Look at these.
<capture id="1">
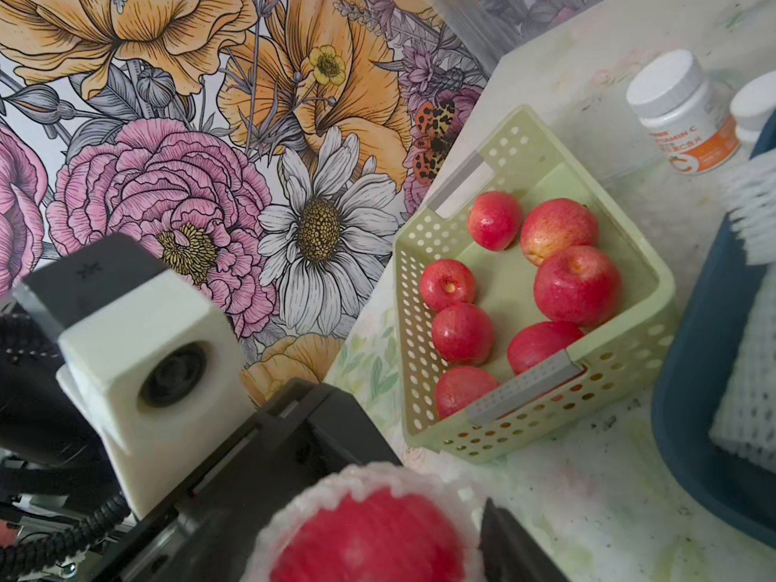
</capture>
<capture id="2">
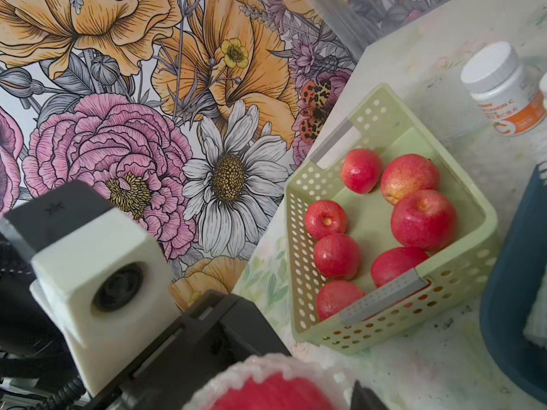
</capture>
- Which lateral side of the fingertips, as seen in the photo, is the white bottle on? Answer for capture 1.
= right
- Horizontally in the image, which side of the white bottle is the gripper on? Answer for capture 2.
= left
